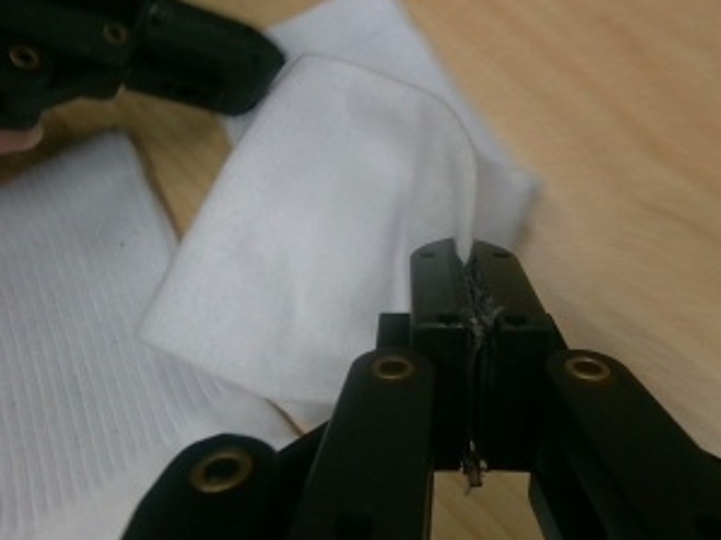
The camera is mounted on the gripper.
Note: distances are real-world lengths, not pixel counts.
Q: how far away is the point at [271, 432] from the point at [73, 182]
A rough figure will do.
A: 4 in
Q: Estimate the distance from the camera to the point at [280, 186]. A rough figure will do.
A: 5 in
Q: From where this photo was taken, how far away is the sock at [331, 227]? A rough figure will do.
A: 5 in
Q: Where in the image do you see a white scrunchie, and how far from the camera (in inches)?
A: not visible
